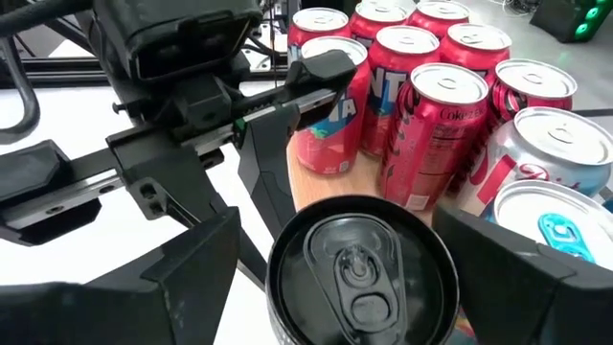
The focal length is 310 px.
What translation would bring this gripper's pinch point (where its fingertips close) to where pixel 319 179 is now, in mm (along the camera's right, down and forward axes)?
(3, -11, 207)

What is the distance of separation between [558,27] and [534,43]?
0.302 metres

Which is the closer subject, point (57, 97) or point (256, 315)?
point (256, 315)

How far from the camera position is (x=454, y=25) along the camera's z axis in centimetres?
28.7

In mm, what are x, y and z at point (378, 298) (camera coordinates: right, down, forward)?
(19, 33, 82)

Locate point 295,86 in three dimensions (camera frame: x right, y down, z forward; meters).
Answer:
(-0.006, -0.047, 0.171)

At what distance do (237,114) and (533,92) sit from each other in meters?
0.202

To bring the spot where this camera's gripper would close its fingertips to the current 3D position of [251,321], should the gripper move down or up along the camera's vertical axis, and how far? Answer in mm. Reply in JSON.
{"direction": "down", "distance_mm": 110}

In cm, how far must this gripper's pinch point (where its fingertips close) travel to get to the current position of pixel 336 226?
1.3

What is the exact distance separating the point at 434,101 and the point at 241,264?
0.535 ft

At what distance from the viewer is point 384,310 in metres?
0.080

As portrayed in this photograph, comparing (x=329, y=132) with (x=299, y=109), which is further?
(x=329, y=132)

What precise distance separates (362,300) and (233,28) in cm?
10.1

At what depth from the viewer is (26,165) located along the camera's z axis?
108 mm

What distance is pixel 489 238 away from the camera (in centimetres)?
8.1

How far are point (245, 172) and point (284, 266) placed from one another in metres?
0.086

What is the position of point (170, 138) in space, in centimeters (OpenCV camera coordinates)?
(-5.9, -1.5, 13.4)

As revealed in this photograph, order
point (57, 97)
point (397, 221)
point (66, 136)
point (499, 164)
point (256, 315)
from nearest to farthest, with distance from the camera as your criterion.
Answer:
point (397, 221), point (499, 164), point (256, 315), point (66, 136), point (57, 97)

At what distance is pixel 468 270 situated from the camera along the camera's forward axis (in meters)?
0.087

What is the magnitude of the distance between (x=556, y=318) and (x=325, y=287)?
5.1cm

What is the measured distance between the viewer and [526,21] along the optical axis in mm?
2837

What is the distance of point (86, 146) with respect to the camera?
0.417 metres

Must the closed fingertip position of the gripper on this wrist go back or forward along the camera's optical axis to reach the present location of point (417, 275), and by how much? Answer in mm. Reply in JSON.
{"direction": "back", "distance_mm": 20}

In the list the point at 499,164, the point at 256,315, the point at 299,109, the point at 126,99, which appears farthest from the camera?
the point at 256,315

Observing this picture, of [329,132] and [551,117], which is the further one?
[329,132]

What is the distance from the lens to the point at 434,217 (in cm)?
10.8

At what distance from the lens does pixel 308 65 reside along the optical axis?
167 mm
